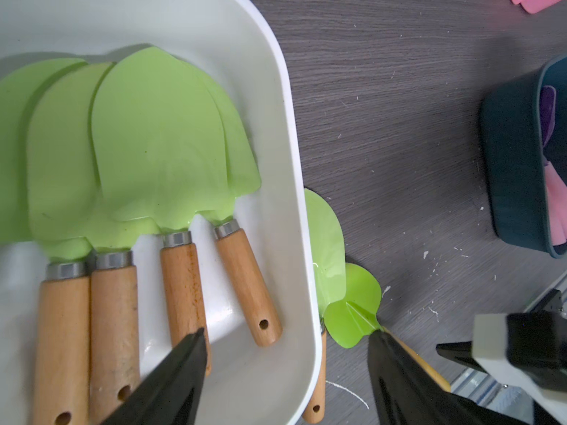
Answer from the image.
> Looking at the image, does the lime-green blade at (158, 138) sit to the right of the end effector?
no
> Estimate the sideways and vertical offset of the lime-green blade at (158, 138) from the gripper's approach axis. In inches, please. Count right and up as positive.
-2.8, 2.3
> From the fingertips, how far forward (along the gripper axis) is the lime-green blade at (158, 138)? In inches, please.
3.2
